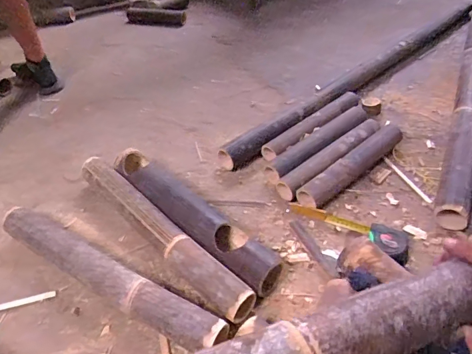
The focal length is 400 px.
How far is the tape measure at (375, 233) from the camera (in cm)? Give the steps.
Edges: (289, 203), (408, 260)
True span ≈ 28.2 cm
Apparent span = sqrt((408 - 289)^2 + (260 - 203)^2) = 132 px
Distance from the camera = focal length * true span / apparent span = 400 * 28.2 / 132 = 85.5 cm
